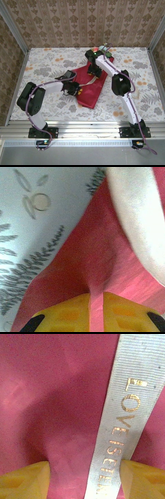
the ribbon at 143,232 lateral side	right
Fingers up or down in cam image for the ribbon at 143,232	up
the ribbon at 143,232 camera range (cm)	7.7
